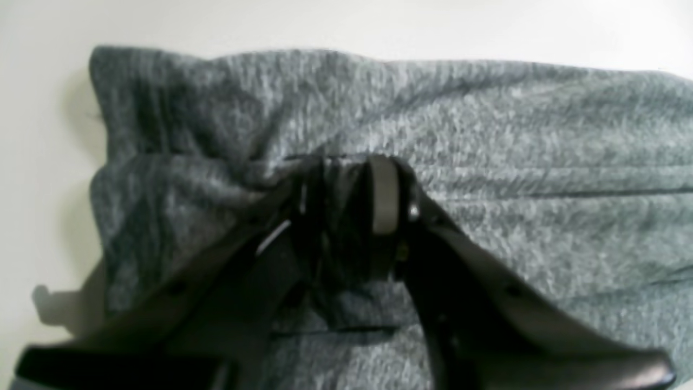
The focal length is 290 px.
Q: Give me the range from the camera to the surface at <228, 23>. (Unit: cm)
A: It's 11.4 centimetres away.
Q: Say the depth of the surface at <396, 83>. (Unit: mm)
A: The surface at <396, 83> sits about 110 millimetres away.
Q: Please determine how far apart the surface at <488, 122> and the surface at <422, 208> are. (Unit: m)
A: I get 0.058 metres.
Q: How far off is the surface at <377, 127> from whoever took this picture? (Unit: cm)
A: Maybe 11.4 centimetres.
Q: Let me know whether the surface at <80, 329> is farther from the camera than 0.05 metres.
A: yes
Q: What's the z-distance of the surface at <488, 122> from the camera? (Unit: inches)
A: The surface at <488, 122> sits about 4.7 inches away.
